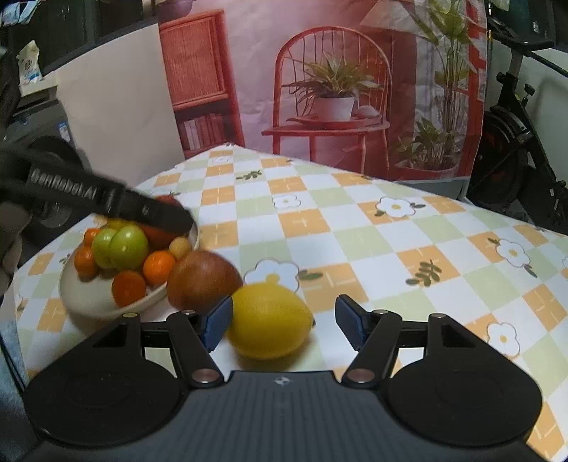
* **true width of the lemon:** 5.6 cm
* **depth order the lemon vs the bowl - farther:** the bowl
